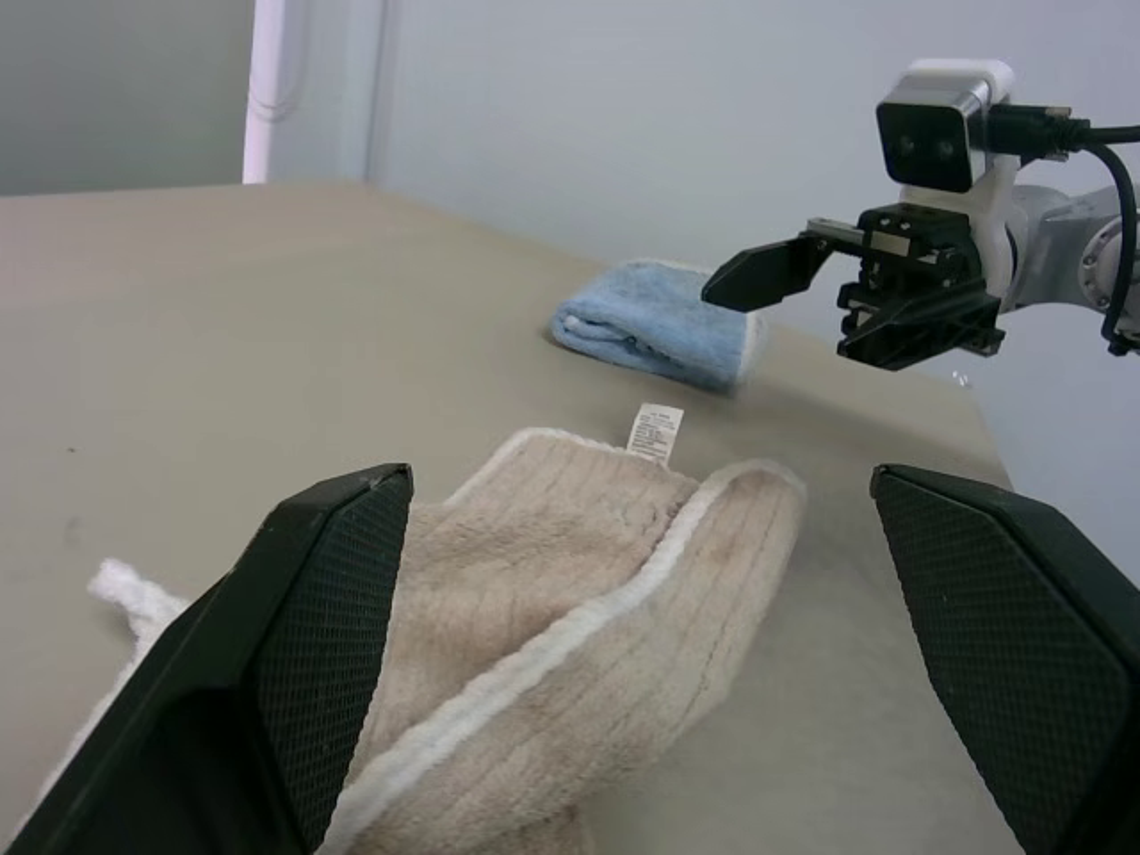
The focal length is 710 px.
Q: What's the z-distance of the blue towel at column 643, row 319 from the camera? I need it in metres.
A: 0.509
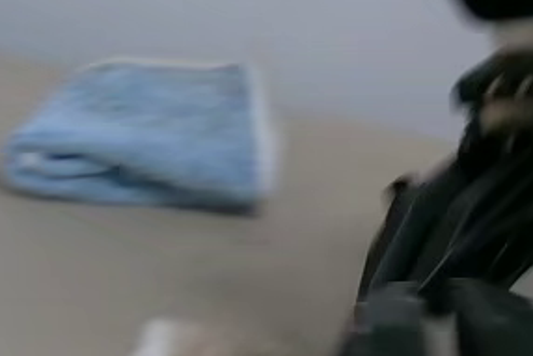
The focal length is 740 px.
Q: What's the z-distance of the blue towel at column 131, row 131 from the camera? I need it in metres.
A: 0.416
